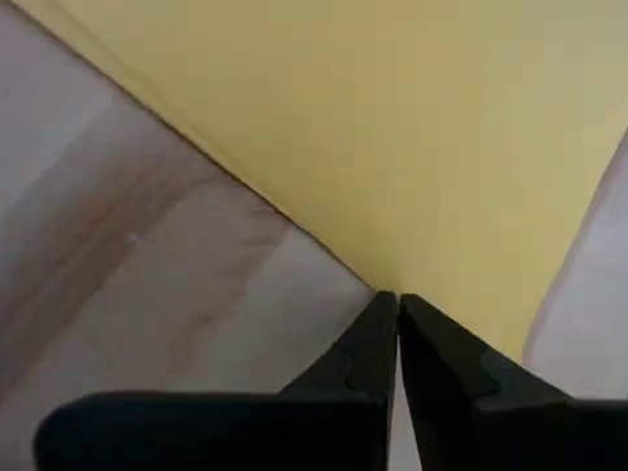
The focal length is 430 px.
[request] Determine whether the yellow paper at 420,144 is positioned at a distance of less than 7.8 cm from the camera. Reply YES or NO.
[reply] NO.
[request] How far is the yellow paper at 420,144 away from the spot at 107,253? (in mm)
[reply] roughly 84 mm
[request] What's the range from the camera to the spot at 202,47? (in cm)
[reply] 9.8 cm from the camera.
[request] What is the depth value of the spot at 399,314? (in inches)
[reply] The spot at 399,314 sits about 3.7 in away.
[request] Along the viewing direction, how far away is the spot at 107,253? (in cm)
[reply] The camera is 9.2 cm from the spot at 107,253.
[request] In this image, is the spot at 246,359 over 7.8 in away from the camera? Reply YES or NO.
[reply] NO.
